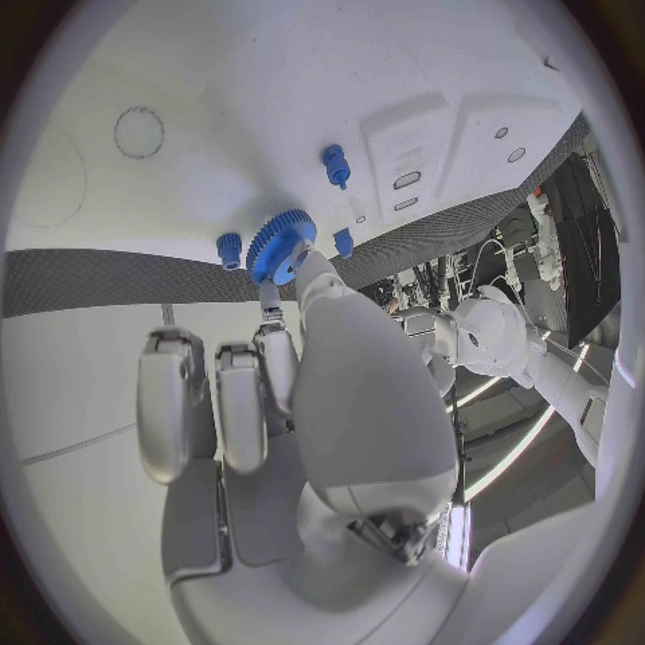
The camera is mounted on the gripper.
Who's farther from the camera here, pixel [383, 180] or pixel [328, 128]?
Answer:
pixel [383, 180]
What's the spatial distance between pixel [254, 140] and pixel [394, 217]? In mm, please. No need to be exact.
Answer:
158
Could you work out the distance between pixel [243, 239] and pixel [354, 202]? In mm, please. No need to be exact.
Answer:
103
